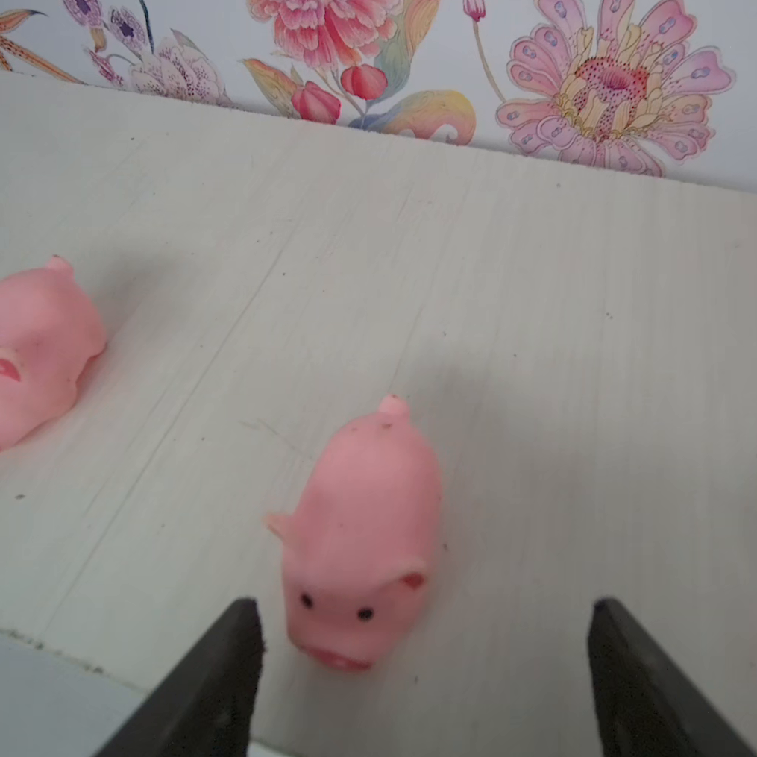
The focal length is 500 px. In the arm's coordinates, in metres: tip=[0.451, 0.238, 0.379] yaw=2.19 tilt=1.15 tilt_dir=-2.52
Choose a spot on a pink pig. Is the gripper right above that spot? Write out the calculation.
Pink pig: at (8, 362)
Where the gripper would land: (425, 647)
Error right in the picture ≈ -0.100 m
Error up in the picture ≈ 0.051 m
Picture right, in the arm's axes = (cos(yaw), sin(yaw)) = (cos(2.19), sin(2.19)) = (-0.580, 0.814)
Picture up, in the arm's axes = (-sin(yaw), cos(yaw)) = (-0.814, -0.580)
Move = error right × picture right + error up × picture up = -0.100 × (-0.580, 0.814) + 0.051 × (-0.814, -0.580) = (0.016, -0.111) m
Target = tip + move = (0.451, 0.238) + (0.016, -0.111) = (0.467, 0.127) m
Length of the move = √(0.016² + (-0.111)²) = 0.112 m
Lined up (within 0.02 m)? 0.112 ≥ 0.02, so no
